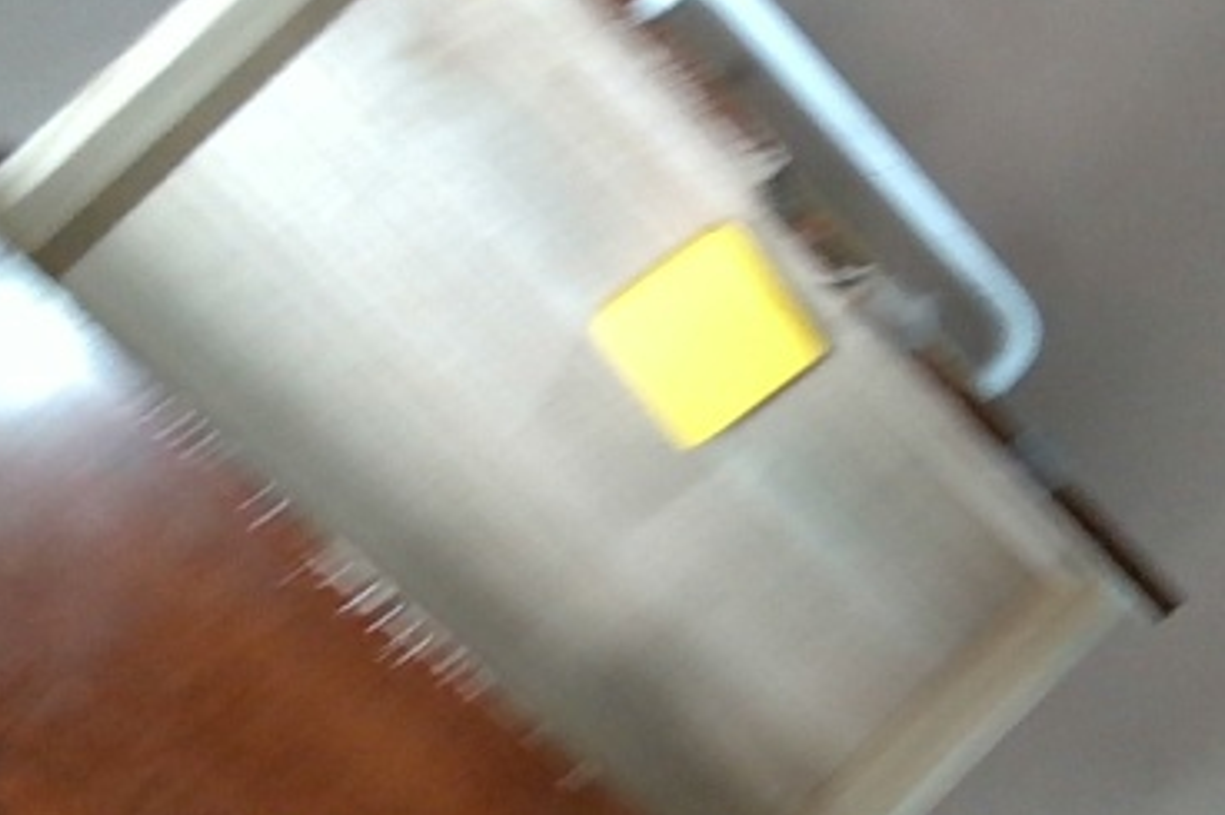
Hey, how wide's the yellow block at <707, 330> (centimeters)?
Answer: Probably around 5.5 centimeters.
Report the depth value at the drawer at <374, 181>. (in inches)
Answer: I'd estimate 15.9 inches.
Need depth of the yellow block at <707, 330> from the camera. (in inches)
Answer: I'd say 14.9 inches.
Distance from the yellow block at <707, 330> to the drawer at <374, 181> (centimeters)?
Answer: They're about 11.9 centimeters apart.
